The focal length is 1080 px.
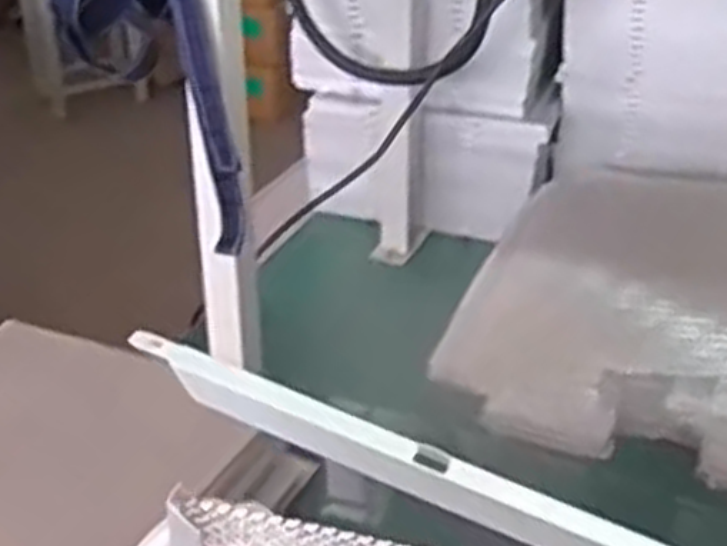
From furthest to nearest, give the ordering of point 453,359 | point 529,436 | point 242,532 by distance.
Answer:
point 529,436 → point 453,359 → point 242,532

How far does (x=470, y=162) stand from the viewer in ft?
3.61

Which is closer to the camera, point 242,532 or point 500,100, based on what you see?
point 242,532

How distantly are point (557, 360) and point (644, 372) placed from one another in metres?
0.06

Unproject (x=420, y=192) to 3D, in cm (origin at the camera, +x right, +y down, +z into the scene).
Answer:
(5.9, -8.5, 112.3)

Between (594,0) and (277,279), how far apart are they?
0.44 meters

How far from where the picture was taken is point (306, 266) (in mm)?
1153

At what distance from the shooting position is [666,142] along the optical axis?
1.10 metres

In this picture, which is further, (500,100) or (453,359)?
(500,100)

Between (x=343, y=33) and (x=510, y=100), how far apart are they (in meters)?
0.18

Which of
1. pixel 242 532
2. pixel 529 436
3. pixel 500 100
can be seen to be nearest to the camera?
pixel 242 532

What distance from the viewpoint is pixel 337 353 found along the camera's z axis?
1165 millimetres

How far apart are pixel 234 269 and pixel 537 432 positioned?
28.4 cm

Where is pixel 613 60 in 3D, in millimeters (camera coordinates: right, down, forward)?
(249, -213, 1068)

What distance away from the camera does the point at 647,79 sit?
1.07m

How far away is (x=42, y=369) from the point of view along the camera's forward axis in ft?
2.92

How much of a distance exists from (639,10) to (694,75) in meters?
0.09

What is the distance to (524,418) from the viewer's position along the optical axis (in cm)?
88.7

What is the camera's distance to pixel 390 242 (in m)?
1.14

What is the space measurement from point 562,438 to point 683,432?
9.3 cm

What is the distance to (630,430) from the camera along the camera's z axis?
86.3 cm

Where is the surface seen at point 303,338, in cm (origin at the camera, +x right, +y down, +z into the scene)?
(-6.5, 6.8, 116.5)

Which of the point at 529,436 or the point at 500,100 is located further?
the point at 500,100
